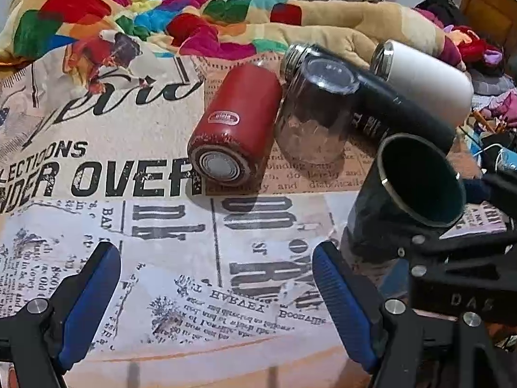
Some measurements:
Suppose the robot is aiming for the white flask near column 428, row 80 but is positioned above the red flask near column 238, row 126 by mistake. To fix this, should it move right or left? right
Should a gripper that must stay clear of the red flask near column 238, row 126 avoid moving left from the white flask near column 428, row 80, as seen by the camera? yes
